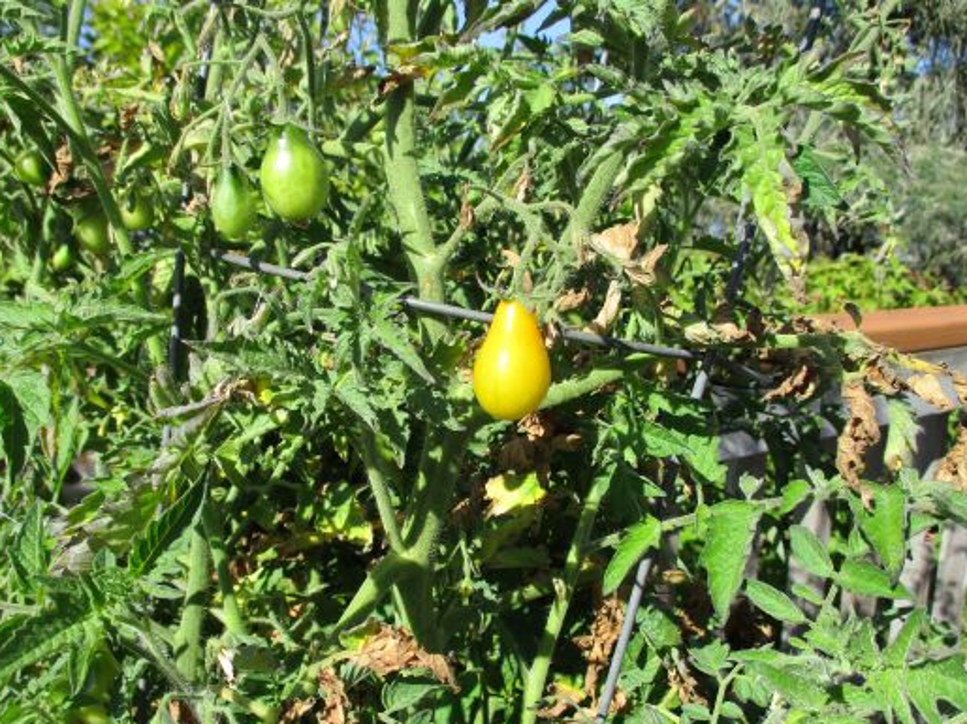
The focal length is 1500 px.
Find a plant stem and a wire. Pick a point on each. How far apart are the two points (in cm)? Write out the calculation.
Plant stem: pixel (550, 640), depth ≈ 72.1 cm
Wire: pixel (486, 316), depth ≈ 61.4 cm
Gap across the image ≈ 15.4 cm
Depth gap = 72.1 − 61.4 = 10.7 cm
Straight-line distance = √(gap across the image² + depth gap²) = √(15.4² + 10.7²) = 18.8 cm
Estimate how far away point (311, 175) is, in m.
0.642
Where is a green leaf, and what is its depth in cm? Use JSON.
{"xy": [770, 190], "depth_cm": 54.9}
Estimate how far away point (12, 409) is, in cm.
59.7
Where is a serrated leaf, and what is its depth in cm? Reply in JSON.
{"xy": [32, 640], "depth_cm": 54.6}
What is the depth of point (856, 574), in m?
0.637
